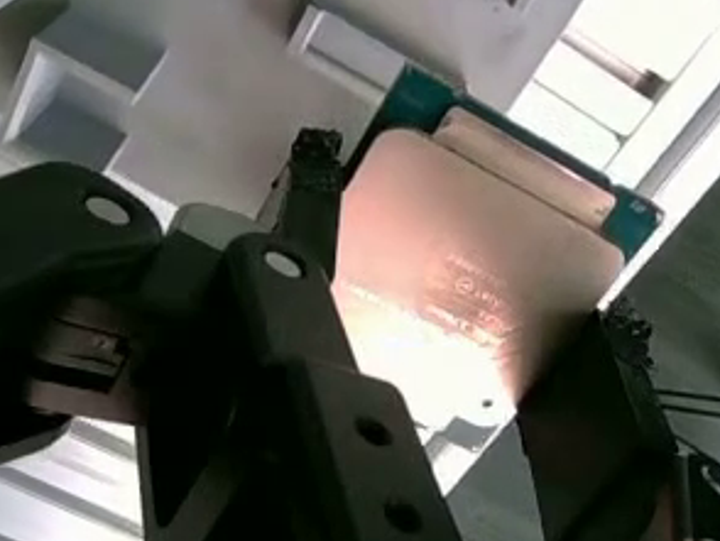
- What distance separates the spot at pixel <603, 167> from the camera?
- 346 millimeters
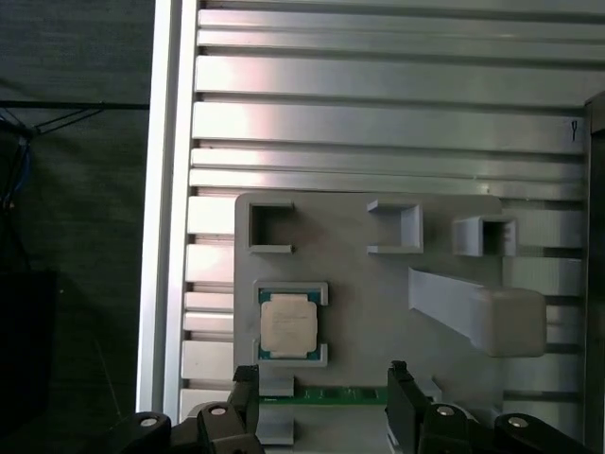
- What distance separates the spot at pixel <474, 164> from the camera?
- 313 millimeters
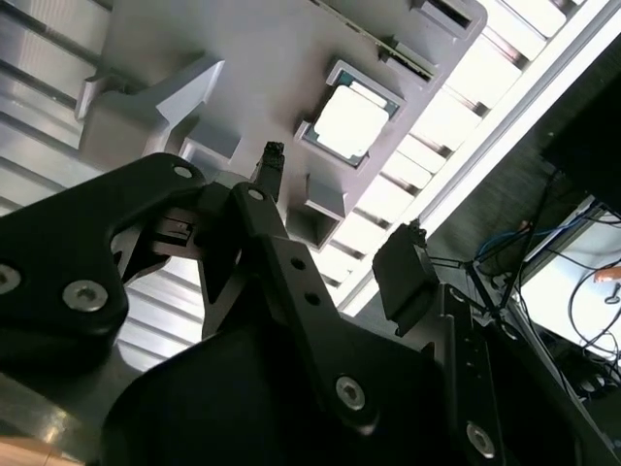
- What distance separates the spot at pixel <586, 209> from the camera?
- 1003 millimeters
